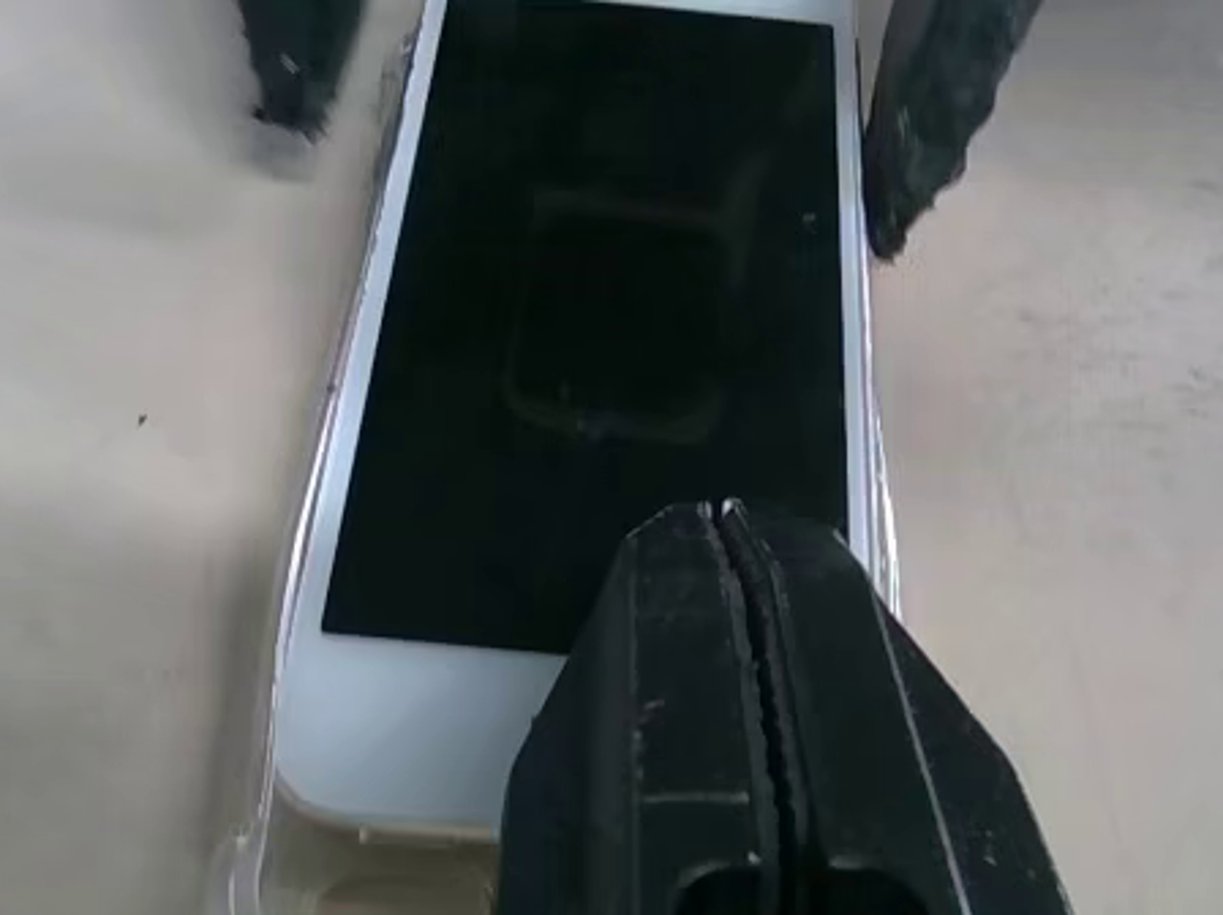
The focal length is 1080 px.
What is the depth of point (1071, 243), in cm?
13.8
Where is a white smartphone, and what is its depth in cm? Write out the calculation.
Pixel: (611, 325)
Endpoints: (345, 350), (873, 426)
Apparent span = √((873 - 345)² + (426 - 350)²) = 533 px
Real span ≈ 5.5 cm
Depth = focal length · real span / apparent span = 1080 · 5.5 / 533 = 11.1 cm
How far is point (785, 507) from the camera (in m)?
0.10
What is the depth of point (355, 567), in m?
0.10
